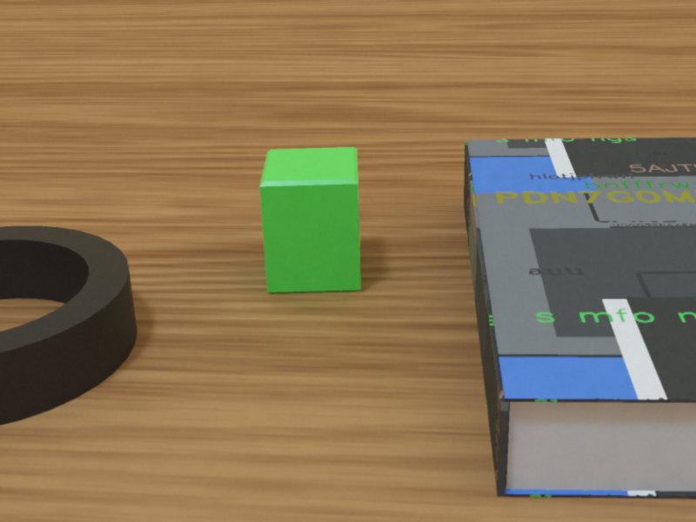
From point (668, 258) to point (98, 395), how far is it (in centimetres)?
18.5

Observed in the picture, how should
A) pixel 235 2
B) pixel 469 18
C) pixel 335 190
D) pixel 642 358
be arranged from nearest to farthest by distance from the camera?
1. pixel 642 358
2. pixel 335 190
3. pixel 469 18
4. pixel 235 2

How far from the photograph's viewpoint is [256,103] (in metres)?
0.615

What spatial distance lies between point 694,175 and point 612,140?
0.049 meters

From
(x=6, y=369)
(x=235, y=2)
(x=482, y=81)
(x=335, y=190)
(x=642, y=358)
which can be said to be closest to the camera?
(x=642, y=358)

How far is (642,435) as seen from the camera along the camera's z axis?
0.262 meters

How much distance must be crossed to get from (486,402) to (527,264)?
0.048 meters

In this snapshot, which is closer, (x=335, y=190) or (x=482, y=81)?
(x=335, y=190)

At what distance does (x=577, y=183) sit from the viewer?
393 millimetres

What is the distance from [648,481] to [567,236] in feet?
0.339

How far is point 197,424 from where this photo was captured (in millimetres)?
306

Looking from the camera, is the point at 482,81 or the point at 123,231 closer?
the point at 123,231

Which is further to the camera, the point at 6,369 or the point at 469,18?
the point at 469,18

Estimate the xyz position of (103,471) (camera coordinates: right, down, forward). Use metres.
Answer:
(-0.068, 0.058, 0.285)

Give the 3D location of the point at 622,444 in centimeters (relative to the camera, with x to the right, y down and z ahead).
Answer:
(7.0, 4.7, 26.3)

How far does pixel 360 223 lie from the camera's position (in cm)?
44.2

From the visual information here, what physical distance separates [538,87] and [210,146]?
21.2 centimetres

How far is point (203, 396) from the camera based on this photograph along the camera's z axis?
31.9 centimetres

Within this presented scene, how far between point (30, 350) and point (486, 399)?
0.448 ft

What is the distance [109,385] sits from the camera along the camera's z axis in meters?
0.327

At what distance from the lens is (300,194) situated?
36.5 centimetres

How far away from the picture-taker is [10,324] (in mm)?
367

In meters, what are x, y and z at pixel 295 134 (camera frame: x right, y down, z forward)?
(-0.028, -0.068, 0.557)
